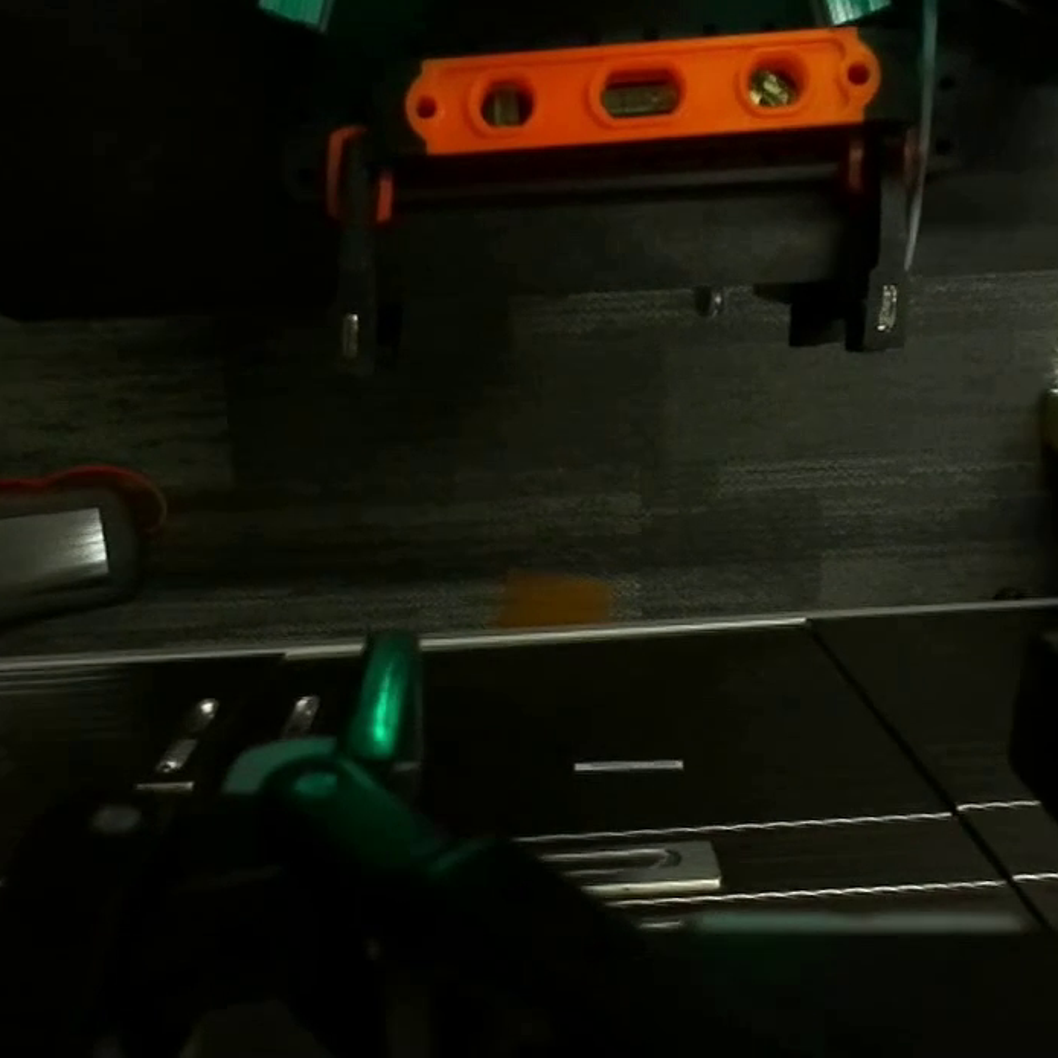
[request] Before I do anything, I need to know how wide the orange level is. Report lengths in centimetres.
[reply] 3.9 cm
[request] The length of the orange level is what in centimetres?
[reply] Best guess, 19.6 cm.
[request] The orange level — depth in centimetres?
[reply] It's about 46.2 cm away.
